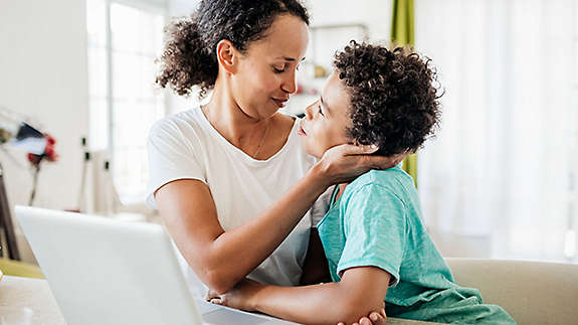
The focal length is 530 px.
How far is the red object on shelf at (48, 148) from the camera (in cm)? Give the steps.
Edges: (55, 139), (31, 164)
True size ≈ 22.9 cm
Apparent size = √((55 − 31)² + (164 − 139)²) = 35 px
Depth = focal length × true size / apparent size = 530 × 22.9 / 35 = 346.8 cm
